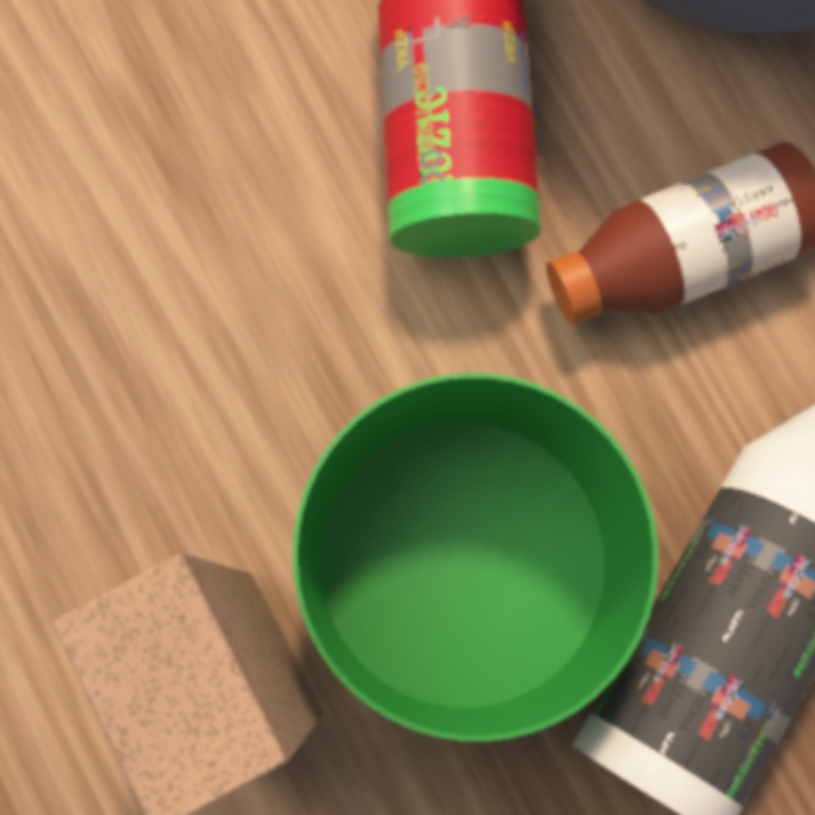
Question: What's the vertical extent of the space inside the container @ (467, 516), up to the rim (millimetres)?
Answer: Roughly 89 mm.

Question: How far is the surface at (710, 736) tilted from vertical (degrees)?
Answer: Roughly 86°.

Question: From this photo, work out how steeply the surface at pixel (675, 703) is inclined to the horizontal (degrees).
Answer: Roughly 24°.

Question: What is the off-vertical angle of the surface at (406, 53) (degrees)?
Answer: Roughly 47°.

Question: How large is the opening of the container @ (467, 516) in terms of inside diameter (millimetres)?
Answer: Roughly 133 mm.

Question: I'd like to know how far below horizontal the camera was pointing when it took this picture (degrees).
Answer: Roughly 81°.

